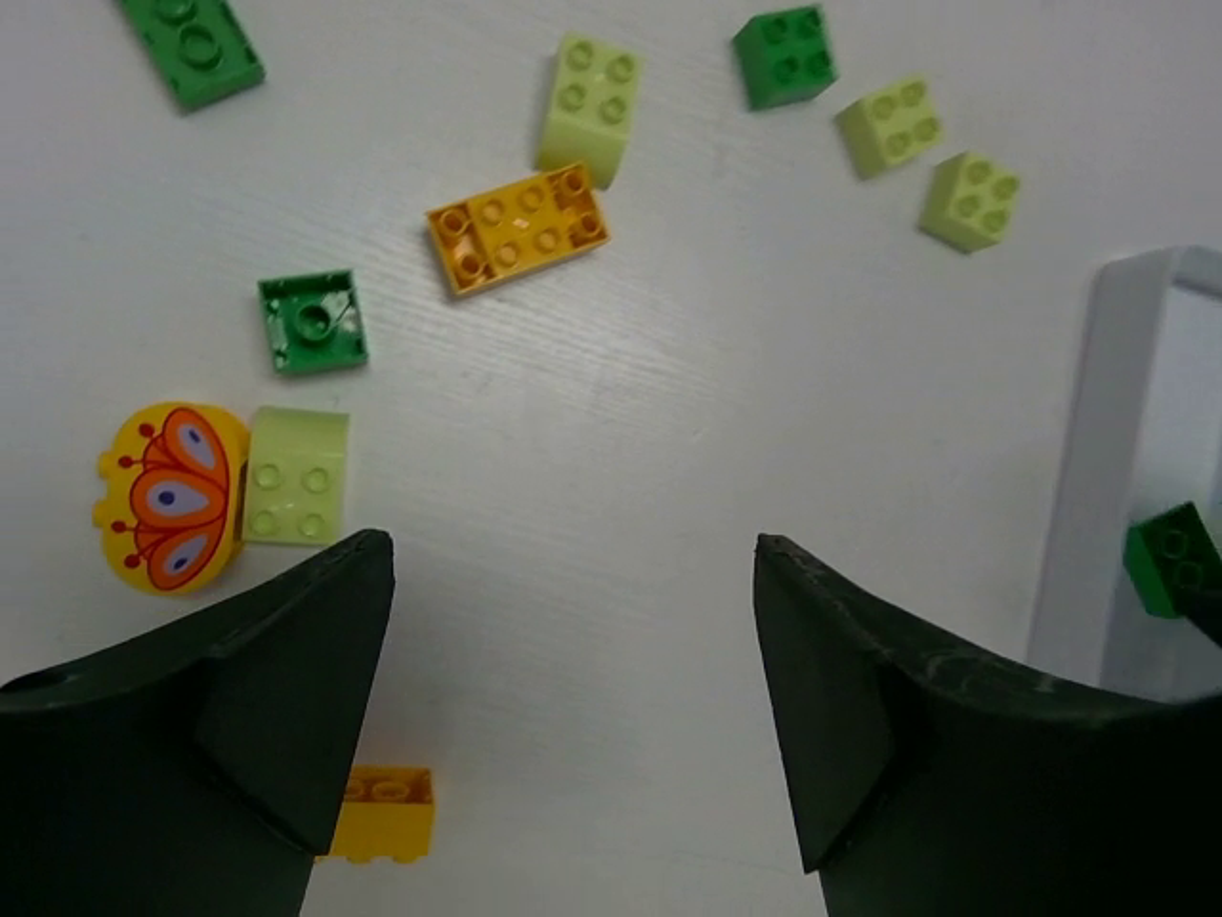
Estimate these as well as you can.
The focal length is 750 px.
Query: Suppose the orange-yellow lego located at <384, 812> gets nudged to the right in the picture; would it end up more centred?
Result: yes
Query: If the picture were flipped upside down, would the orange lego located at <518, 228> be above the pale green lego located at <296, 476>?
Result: no
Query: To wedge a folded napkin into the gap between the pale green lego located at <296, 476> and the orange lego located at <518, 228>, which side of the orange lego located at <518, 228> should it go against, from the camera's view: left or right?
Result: left
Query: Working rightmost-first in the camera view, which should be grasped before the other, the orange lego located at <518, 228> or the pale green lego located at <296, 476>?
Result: the orange lego
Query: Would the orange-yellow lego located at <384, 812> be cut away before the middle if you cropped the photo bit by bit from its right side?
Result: no
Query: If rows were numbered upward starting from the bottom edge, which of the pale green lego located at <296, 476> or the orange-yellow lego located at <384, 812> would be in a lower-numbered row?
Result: the orange-yellow lego
